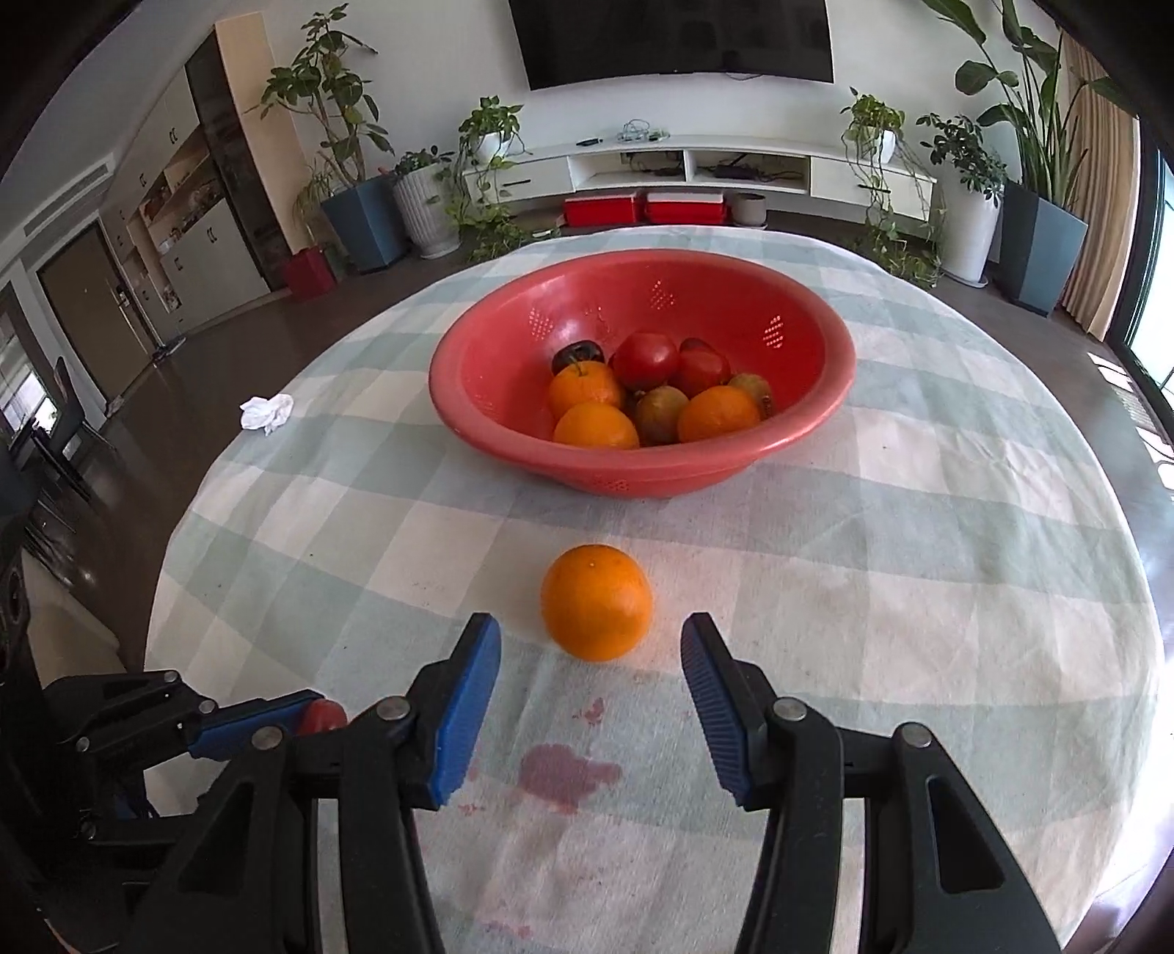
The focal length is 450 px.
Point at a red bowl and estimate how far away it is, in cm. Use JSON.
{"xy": [772, 326], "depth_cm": 21.8}
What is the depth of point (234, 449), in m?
0.294
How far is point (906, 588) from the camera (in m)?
0.148
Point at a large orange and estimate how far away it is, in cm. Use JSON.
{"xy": [580, 382], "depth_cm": 21.0}
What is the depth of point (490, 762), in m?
0.139
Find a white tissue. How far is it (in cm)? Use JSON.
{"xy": [263, 412], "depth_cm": 28.6}
